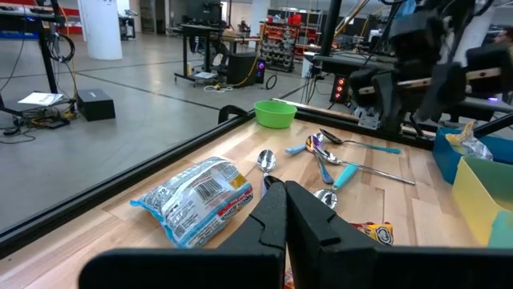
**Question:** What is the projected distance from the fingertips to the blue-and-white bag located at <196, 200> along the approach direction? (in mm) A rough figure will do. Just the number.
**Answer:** 165

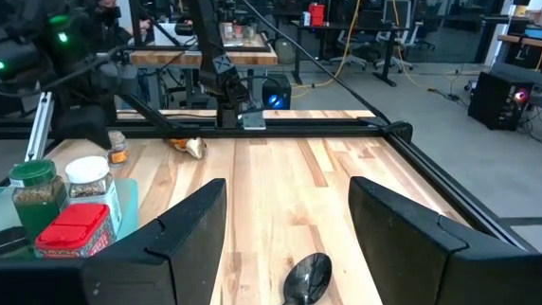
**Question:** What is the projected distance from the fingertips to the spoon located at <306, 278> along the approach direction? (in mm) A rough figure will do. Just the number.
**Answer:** 175

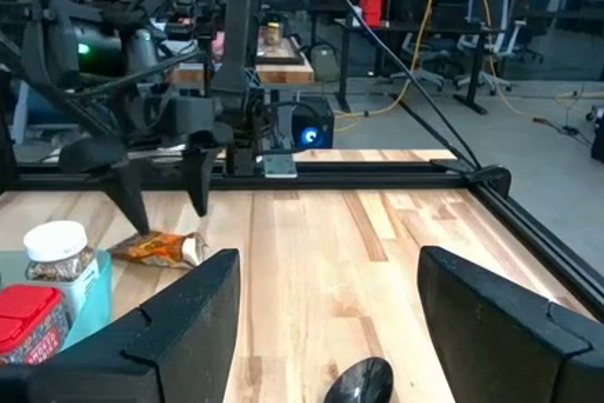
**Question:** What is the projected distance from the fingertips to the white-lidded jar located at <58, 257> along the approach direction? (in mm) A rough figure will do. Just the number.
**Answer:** 222

